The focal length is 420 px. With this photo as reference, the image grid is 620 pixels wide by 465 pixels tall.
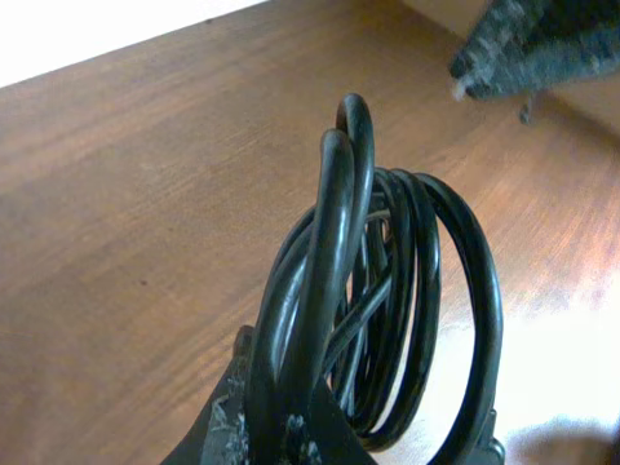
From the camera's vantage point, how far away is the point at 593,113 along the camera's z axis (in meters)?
0.800

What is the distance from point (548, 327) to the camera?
47.6 cm

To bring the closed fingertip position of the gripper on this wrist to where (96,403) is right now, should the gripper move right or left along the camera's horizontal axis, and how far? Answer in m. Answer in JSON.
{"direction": "left", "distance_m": 0.155}

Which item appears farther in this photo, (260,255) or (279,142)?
(279,142)

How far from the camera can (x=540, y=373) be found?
437 mm

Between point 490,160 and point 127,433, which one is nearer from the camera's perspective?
point 127,433

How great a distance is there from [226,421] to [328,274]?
32mm

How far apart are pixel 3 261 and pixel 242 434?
382 mm

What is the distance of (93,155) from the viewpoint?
0.440 meters

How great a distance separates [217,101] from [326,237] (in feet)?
1.683

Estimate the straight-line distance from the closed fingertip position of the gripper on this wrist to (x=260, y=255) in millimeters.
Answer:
334

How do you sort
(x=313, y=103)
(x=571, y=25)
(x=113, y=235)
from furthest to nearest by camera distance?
(x=313, y=103)
(x=113, y=235)
(x=571, y=25)

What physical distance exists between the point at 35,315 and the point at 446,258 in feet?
1.369

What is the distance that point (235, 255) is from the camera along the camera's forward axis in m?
0.418

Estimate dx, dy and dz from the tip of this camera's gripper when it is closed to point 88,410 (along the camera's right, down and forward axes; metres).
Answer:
(-0.159, 0.100, 0.207)

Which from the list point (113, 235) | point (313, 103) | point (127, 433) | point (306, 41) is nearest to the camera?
point (127, 433)

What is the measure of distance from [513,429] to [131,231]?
0.403 m

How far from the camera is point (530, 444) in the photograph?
1.274 ft

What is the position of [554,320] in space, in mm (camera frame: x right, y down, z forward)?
(271, 98, 483)

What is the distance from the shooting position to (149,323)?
1.158ft

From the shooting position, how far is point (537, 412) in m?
0.410

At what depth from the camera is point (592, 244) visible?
582mm

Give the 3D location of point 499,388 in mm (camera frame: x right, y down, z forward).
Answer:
(181, 150, 414)

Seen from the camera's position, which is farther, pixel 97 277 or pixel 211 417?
pixel 97 277

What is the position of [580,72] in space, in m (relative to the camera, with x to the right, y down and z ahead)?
(0.081, -0.048, 0.131)

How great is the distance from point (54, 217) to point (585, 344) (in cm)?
57.0

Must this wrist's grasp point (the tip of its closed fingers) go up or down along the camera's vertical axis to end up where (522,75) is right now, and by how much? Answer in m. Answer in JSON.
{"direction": "up", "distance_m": 0.081}
